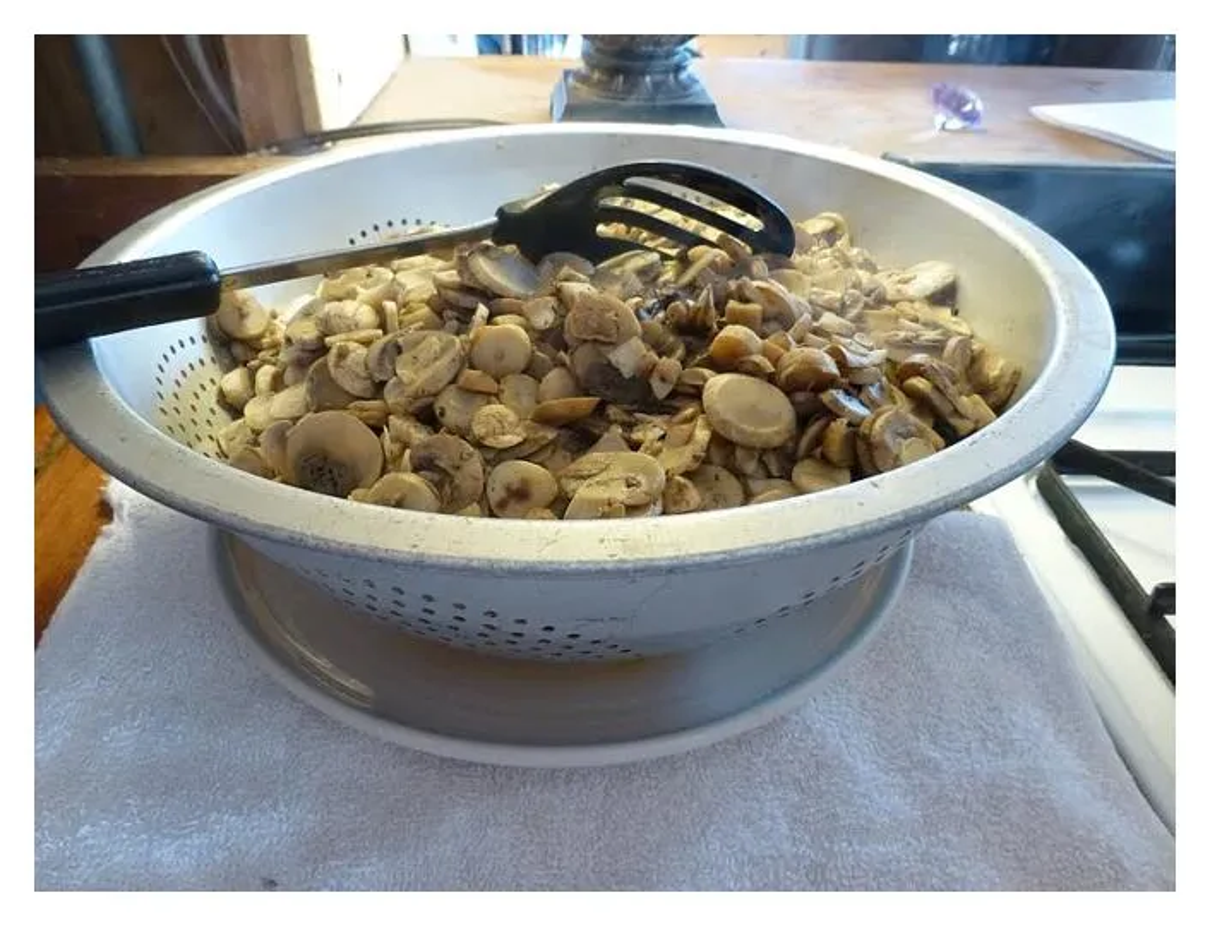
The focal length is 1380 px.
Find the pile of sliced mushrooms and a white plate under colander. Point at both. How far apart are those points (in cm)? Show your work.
Pile of sliced mushrooms: pixel (607, 378), depth ≈ 51.9 cm
White plate under colander: pixel (537, 688), depth ≈ 49.3 cm
Difference in the image plane ≈ 11.5 cm
Depth difference = 51.9 - 49.3 = 2.6 cm
Straight-line distance = √(difference in the image plane² + depth difference²) = √(11.5² + 2.6²) = 11.8 cm
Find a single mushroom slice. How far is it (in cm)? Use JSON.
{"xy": [612, 486], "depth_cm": 46.9}
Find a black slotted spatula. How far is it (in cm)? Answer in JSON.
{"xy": [513, 223], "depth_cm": 61.2}
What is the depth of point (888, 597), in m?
0.541
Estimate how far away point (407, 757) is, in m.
0.482
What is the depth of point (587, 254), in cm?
61.9
